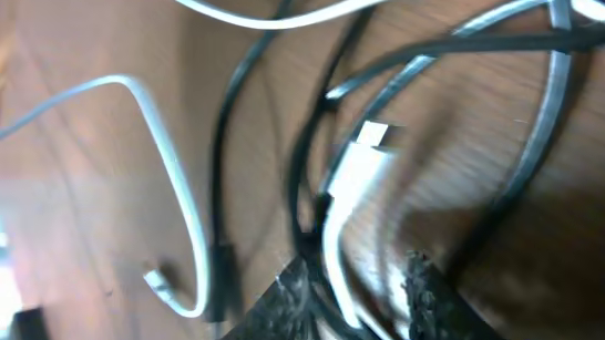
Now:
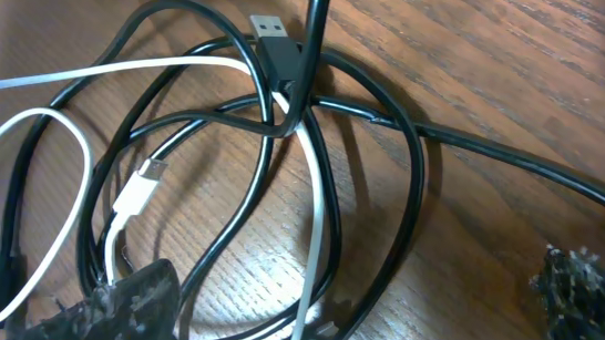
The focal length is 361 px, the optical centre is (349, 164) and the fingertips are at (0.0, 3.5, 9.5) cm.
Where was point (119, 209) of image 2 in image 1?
[334, 195]
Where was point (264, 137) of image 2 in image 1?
[552, 57]
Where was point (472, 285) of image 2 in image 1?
out of view
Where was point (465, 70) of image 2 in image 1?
out of view
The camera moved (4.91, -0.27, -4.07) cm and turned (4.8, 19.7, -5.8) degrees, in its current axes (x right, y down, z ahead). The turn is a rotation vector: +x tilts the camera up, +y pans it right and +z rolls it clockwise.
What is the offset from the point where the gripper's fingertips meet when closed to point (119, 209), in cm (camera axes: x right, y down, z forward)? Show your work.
Same point in image 1: (334, 195)
Lens distortion: small
Corrected for the turn = (334, 195) rotated by (-4.8, -19.7, 5.8) degrees = (197, 221)
Shift in x = 197 − 119 = 78 px
Pixels from centre = 197 − 349 = -152 px
Depth = (focal length × move right − pixels from centre × move ahead) / shift = (361 × 4.91 − (-152) × (-4.07)) / 78 = (1772.51 − 618.64) / 78 = 1153.87 / 78 = 14.8 cm
Right of the camera ≈ -9.6 cm
Down from the camera ≈ 1.9 cm
From the fingertips = (right, down, depth) − fingertips = (-9.6, 1.9, 14.8) − (0.0, 3.5, 9.5) = (-9.6, -1.6, 5.3) cm
Would closing now pinch that exact spot? no
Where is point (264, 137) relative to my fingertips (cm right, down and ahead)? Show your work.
Same point in image 1: (552, 57)
Lens distortion: small
Corrected for the turn = (552, 57) rotated by (-4.8, -19.7, 5.8) degrees = (415, 112)
Shift in x = 415 − 264 = 151 px
Pixels from centre = 415 − 349 = 66 px
Depth = (focal length × move right − pixels from centre × move ahead) / shift = (361 × 4.91 − 66 × (-4.07)) / 151 = (1772.51 − (-268.62)) / 151 = 2041.13 / 151 = 13.5 cm
Right of the camera = (x − centre x) × depth / focal length = (264 − 349) × 13.5 / 361 = -3.2 cm
Down from the camera = (y − centre y) × depth / focal length = (137 − 164) × 13.5 / 361 = -1.0 cm
From the fingertips = (right, down, depth) − fingertips = (-3.2, -1.0, 13.5) − (0.0, 3.5, 9.5) = (-3.2, -4.5, 4.0) cm
Would closing now pinch that exact spot? no
